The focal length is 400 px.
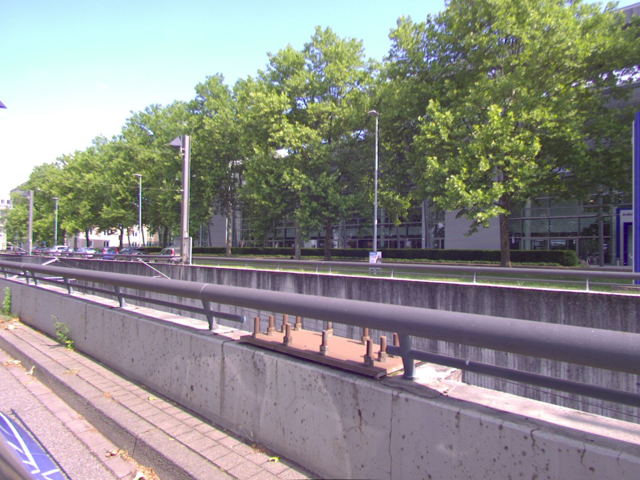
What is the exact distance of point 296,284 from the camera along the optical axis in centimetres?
1375

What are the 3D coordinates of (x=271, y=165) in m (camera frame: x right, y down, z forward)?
(-3.49, -5.22, 29.02)

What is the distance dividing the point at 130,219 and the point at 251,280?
37741 millimetres

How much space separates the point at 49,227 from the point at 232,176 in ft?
146

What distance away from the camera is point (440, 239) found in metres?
45.7

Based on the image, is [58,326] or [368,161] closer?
[58,326]

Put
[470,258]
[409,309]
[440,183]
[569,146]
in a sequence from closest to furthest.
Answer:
[409,309] < [440,183] < [569,146] < [470,258]

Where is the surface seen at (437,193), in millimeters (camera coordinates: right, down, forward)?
(6171, -2367, 20822)

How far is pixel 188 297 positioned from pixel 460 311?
13028 millimetres

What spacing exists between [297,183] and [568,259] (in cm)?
1977

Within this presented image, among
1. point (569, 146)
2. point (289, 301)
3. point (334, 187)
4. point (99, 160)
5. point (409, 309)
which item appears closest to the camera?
point (409, 309)

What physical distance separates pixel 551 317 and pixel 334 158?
69.2 ft

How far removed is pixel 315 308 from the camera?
13.1 metres

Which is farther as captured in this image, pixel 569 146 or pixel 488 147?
pixel 569 146

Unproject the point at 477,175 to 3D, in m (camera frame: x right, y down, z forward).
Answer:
(7.04, -2.80, 17.52)

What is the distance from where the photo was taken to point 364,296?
11.7 meters

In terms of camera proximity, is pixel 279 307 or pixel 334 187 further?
pixel 334 187

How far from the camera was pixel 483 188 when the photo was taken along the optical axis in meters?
17.6

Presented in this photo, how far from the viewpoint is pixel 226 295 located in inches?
652

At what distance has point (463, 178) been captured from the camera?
1674cm

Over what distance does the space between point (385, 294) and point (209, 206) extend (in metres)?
36.0

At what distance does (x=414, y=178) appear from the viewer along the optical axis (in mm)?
22309

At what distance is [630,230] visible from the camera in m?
33.2
